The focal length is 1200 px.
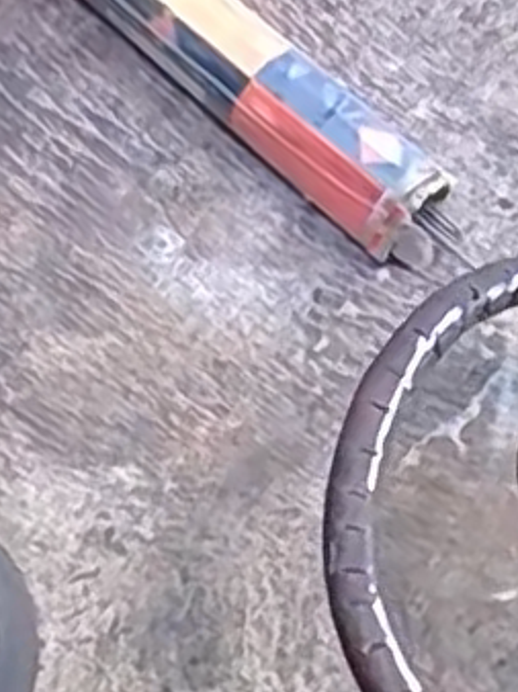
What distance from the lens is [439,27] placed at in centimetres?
59.4

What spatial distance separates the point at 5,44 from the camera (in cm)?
60.4

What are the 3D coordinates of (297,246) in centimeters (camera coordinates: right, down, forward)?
(1.8, -4.6, 55.4)

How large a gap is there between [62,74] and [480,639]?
0.333 meters

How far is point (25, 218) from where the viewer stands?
0.567 m

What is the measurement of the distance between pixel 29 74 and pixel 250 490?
238 mm

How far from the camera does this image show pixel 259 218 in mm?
562

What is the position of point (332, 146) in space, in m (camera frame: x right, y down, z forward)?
(0.034, -0.090, 0.541)

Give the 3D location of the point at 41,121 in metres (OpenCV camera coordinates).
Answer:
(-0.104, -0.108, 0.585)

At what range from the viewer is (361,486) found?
0.427m

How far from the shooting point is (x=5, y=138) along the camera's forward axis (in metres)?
0.582

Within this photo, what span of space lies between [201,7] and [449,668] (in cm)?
32.2

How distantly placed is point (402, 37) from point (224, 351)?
18.6cm

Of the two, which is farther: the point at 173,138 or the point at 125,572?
the point at 173,138

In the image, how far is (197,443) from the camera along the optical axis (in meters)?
0.524

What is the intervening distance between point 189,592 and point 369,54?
27.4 centimetres

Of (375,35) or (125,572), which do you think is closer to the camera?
(125,572)

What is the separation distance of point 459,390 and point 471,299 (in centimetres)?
7.3

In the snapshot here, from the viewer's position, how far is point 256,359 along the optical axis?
1.757ft

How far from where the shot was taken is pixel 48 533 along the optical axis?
1.685 ft

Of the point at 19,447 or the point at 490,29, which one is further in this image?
the point at 490,29
